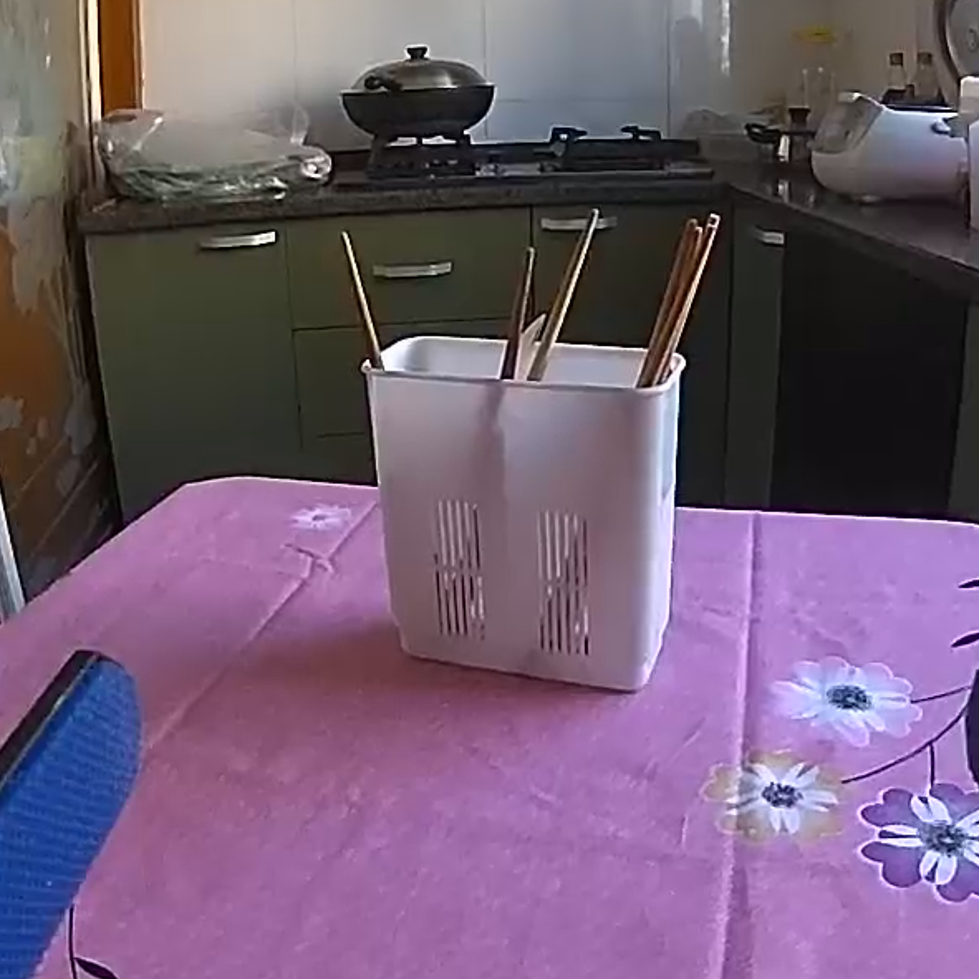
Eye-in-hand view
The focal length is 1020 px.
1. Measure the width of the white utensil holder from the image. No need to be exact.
14 cm
